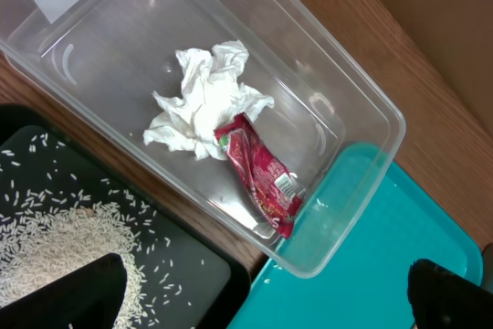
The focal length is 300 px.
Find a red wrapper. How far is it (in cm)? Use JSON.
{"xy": [268, 183], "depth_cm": 31.8}
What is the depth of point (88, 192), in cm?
27.9
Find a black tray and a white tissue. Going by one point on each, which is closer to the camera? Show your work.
Black tray: at (214, 281), depth ≈ 31.7 cm
White tissue: at (215, 100), depth ≈ 27.5 cm
Depths: 27.5 < 31.7
Closer: white tissue
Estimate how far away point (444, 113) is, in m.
0.460
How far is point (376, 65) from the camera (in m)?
0.419
